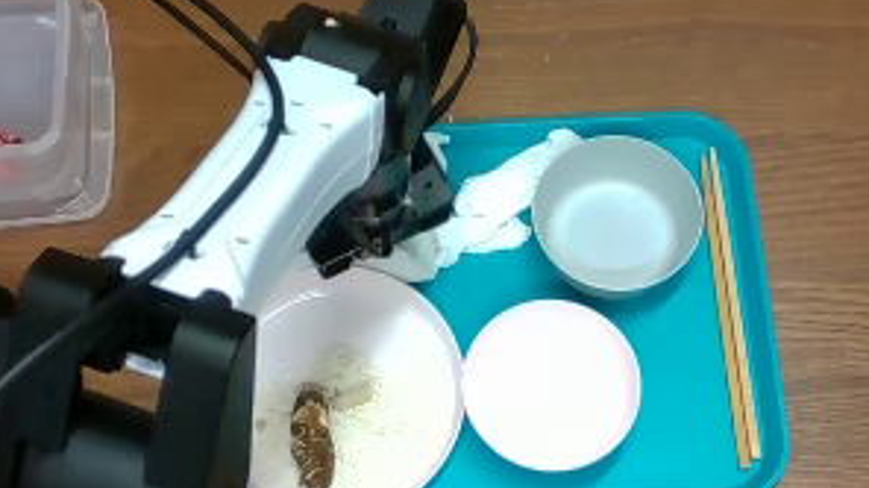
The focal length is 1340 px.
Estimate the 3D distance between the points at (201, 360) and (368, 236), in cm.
34.1
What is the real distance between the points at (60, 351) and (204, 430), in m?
0.07
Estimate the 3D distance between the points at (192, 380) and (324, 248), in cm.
33.2
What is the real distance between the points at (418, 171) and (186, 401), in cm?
37.0
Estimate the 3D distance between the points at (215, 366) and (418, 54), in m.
0.25
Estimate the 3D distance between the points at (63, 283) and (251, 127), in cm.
13.3
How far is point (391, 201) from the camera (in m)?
0.81
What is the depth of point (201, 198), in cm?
57.2
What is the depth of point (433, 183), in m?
0.85
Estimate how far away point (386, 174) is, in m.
0.76
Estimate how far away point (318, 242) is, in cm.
84.0
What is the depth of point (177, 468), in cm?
52.6
